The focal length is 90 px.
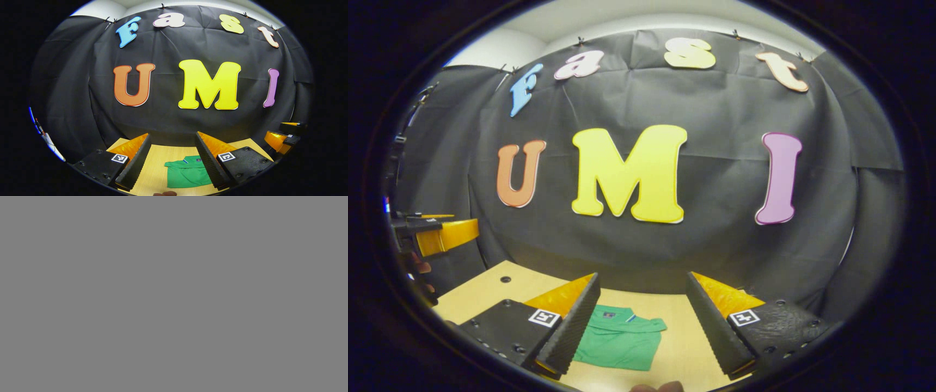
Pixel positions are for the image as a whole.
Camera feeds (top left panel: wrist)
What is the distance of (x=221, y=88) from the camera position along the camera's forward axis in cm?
34.6

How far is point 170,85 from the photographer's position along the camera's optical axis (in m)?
0.362

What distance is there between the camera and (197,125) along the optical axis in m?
0.392

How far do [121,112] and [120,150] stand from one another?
39.2 centimetres

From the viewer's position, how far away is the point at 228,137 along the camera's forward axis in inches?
15.97

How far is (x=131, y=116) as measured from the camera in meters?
0.402

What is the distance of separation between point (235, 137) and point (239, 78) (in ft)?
1.346

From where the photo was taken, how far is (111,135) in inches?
17.41

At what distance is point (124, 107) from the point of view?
397mm

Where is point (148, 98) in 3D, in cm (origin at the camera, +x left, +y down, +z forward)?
(11.3, 0.0, 37.9)

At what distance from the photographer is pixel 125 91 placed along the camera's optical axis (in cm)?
38.1

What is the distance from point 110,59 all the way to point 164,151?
69.9 cm

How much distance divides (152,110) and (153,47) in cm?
33.8

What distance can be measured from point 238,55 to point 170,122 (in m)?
0.534

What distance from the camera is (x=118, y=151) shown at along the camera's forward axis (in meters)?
0.069

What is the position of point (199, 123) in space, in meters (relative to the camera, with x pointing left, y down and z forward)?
(-0.125, 0.134, 0.390)

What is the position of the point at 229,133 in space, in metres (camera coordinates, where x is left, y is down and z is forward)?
(-0.336, 0.233, 0.400)

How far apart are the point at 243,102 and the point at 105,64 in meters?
0.823
